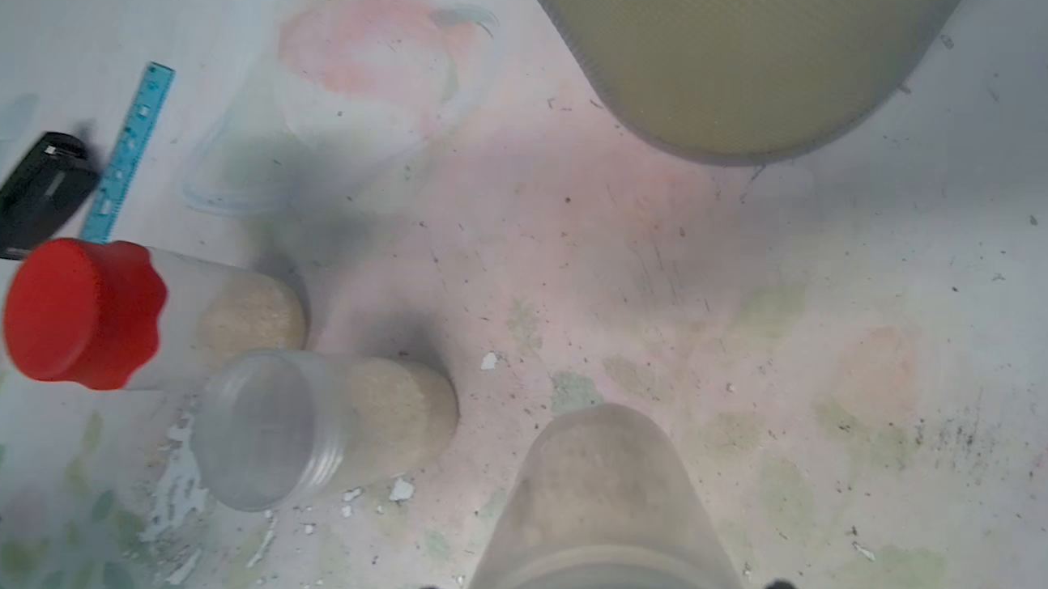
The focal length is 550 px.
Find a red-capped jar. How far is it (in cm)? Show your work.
Position in the image: (123, 314)
Endpoints: (150, 388), (159, 250)
Apparent size = √((159 - 150)² + (388 - 250)²) = 138 px
Physical size ≈ 6.9 cm
Distance from the camera = focal length · physical size / apparent size = 550 · 6.9 / 138 = 27.5 cm
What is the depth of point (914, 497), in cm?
27.7
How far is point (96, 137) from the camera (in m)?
0.455
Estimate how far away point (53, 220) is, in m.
0.443
